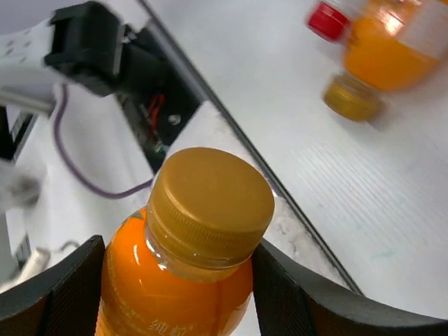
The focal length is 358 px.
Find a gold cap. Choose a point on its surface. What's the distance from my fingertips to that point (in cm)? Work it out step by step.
Where the fingertips would meet: pixel (178, 233), depth ≈ 14.9 cm
Gold cap: pixel (209, 205), depth ≈ 9.9 cm
Ahead = object depth - fingertip depth = 9.9 - 14.9 = -5.0 cm
Right of the fingertips ≈ 0.9 cm
Down from the fingertips ≈ -1.4 cm
Total distance = sqrt(ahead^2 + right^2 + down^2) = sqrt((-5.0)^2 + 0.9^2 + (-1.4)^2) = 5.3 cm
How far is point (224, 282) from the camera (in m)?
0.09
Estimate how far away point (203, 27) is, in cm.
42.1
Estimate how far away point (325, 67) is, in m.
0.30
